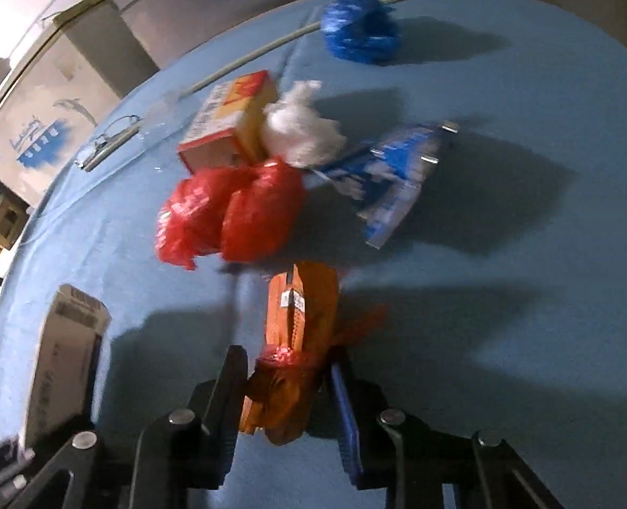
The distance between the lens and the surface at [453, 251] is 142 millimeters.
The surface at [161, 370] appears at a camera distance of 160 millimeters.
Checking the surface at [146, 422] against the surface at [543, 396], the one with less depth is the surface at [543, 396].
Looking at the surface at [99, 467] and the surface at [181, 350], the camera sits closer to the surface at [99, 467].
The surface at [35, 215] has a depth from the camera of 375 millimeters.
